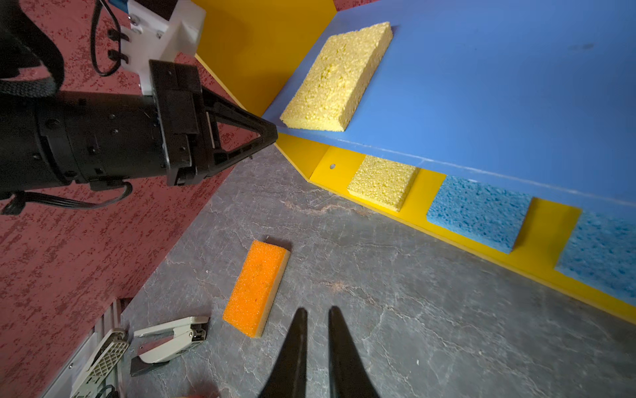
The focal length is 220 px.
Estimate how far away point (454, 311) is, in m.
0.219
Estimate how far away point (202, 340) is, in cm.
34.7
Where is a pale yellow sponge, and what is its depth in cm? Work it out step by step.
Location: (323, 104)
Opposite edges: (308, 129), (372, 26)
Span in the image = √((372 − 308)² + (129 − 26)²) = 121 px
True span ≈ 12.1 cm
Depth = focal length × true span ÷ span in the image = 220 × 12.1 ÷ 121 = 22.0 cm
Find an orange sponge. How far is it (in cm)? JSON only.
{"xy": [252, 296], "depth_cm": 32.1}
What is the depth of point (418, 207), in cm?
27.0
